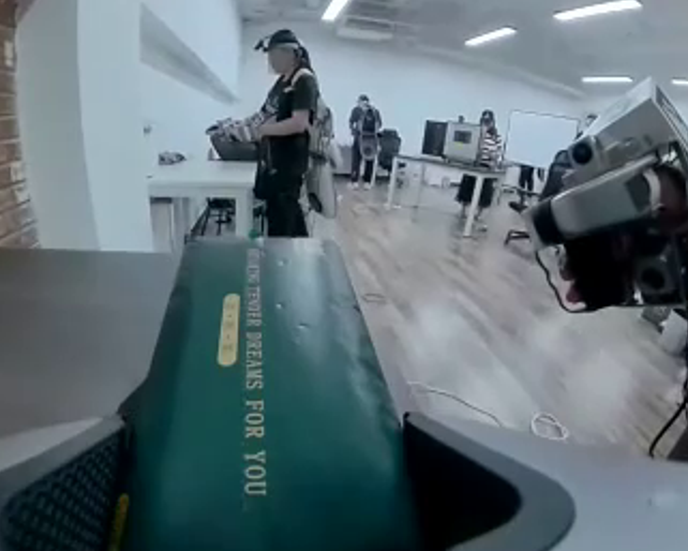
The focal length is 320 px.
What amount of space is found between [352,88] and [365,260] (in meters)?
3.74

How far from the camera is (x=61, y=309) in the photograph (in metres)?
0.33

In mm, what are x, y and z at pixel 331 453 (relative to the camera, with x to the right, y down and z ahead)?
(-2, 47, 81)

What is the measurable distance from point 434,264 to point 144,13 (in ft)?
8.62

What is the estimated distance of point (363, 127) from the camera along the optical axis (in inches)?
188.50

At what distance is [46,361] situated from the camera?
0.25 m

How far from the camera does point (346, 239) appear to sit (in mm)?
3107

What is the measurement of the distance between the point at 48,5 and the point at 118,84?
1.003ft

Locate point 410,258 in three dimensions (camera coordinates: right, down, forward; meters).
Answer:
(0.584, -0.149, 2.890)

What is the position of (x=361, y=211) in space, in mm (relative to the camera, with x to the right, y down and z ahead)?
(227, -804, 4073)

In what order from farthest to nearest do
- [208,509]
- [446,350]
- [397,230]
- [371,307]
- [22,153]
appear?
[397,230] > [371,307] > [446,350] > [22,153] > [208,509]

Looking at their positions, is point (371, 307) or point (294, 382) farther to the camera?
point (371, 307)

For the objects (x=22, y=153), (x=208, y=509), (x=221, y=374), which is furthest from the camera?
(x=22, y=153)

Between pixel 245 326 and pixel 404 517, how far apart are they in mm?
72

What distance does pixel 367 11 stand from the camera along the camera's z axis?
421.3cm

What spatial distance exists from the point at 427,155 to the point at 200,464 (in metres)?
4.42

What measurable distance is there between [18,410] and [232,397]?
0.30 meters

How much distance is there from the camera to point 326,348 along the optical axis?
0.343ft

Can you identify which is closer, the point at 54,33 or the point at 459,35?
the point at 54,33

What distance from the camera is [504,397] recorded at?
1.49m

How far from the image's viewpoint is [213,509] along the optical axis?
0.06 m

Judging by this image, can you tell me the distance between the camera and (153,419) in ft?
0.25
